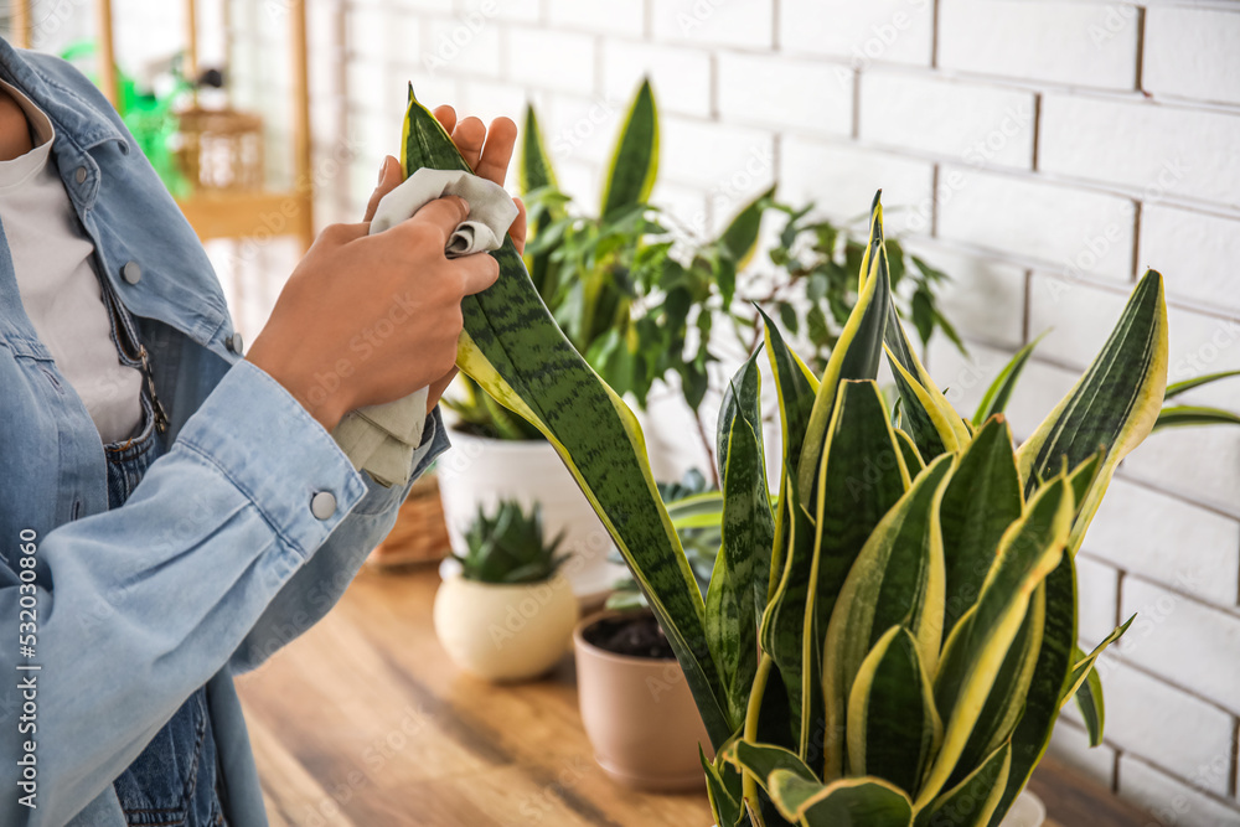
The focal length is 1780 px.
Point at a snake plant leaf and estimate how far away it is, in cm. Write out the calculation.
Pixel: (585, 445)
Endpoints: (412, 93), (734, 728)
Apparent span = sqrt((734 - 412)**2 + (728 - 93)**2) = 712 px
Physical span ~ 35.4 cm
Depth = focal length * physical span / apparent span = 1780 * 35.4 / 712 = 88.5 cm
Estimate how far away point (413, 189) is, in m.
0.886
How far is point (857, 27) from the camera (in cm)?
142.9
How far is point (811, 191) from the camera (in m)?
1.516
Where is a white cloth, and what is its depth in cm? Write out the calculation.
Pixel: (473, 236)
Endpoints: (376, 481), (463, 174)
Apparent span = sqrt((463 - 376)**2 + (481 - 174)**2) = 319 px
Physical span ~ 16.1 cm
Depth = focal length * physical span / apparent span = 1780 * 16.1 / 319 = 89.8 cm
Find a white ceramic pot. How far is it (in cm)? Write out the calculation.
Pixel: (528, 487)
Endpoints: (449, 453), (623, 572)
Apparent span = sqrt((623 - 449)**2 + (572 - 453)**2) = 211 px
Physical span ~ 19.7 cm
Depth = focal length * physical span / apparent span = 1780 * 19.7 / 211 = 166.2 cm
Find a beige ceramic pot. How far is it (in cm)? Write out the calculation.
Pixel: (639, 717)
Endpoints: (578, 624), (687, 789)
Apparent span = sqrt((687 - 578)**2 + (789 - 624)**2) = 198 px
Physical span ~ 14.3 cm
Depth = focal length * physical span / apparent span = 1780 * 14.3 / 198 = 128.6 cm
